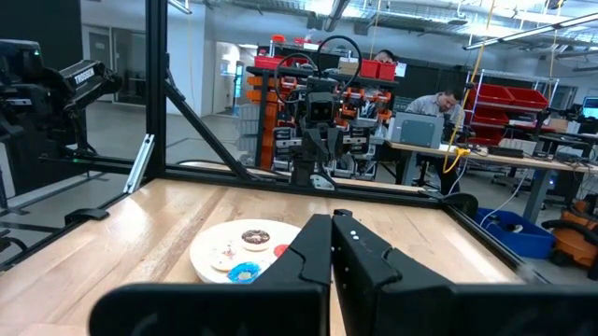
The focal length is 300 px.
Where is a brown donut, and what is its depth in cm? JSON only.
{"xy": [256, 237], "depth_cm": 47.6}
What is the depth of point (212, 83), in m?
4.79
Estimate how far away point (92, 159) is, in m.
0.73
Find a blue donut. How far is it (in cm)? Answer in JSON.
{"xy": [244, 273], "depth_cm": 37.9}
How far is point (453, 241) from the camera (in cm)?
58.2
